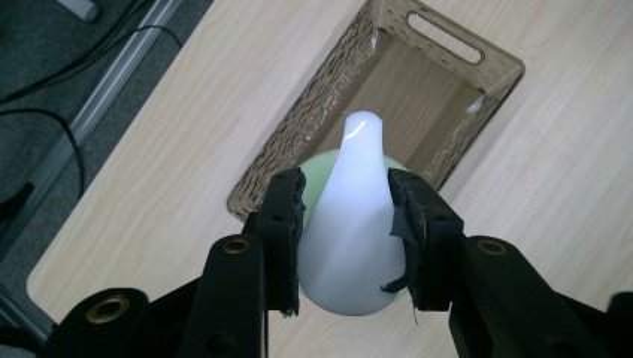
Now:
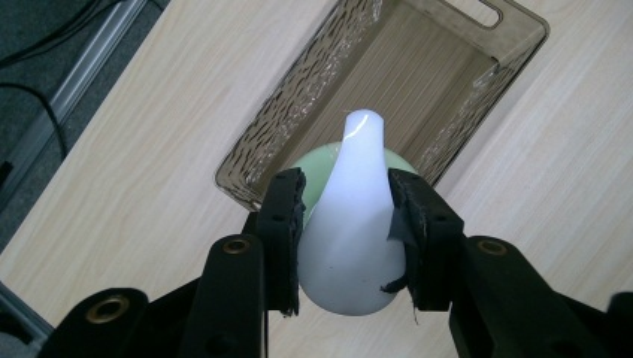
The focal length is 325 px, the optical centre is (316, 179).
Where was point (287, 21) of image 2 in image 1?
[291, 58]
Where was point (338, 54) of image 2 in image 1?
[338, 86]
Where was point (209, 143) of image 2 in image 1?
[221, 170]
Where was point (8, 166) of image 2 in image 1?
[29, 186]
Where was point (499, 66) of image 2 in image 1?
[486, 97]
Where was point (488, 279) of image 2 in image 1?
on the gripper
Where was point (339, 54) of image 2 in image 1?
[339, 86]
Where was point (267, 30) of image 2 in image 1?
[274, 66]
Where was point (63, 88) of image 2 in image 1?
[82, 112]
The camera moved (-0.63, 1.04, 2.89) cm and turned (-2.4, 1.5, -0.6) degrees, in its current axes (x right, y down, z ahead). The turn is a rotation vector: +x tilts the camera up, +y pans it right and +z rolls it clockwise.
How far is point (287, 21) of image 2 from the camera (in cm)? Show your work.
Match in image 1: (291, 58)
Lens distortion: small
Without the rotation = (291, 58) rotated by (2.4, -1.5, 0.6) degrees = (283, 42)
Parallax in y = 42 − 21 = 21 px
Pixels from centre = 42 − 179 = -137 px
Depth = (focal length × move down − pixels from centre × move ahead) ÷ parallax = (325 × 1.04 − (-137) × 2.89) ÷ 21 = (338 − (-395.93)) ÷ 21 = 733.93 ÷ 21 = 34.9 cm
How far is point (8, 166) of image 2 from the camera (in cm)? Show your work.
Match in image 1: (29, 186)
Lens distortion: small
Without the rotation = (29, 186) rotated by (2.4, -1.5, 0.6) degrees = (13, 169)
Parallax in x = 13 − 8 = 5 px, too small to triangulate
Estimated depth ≈ 107.5 cm
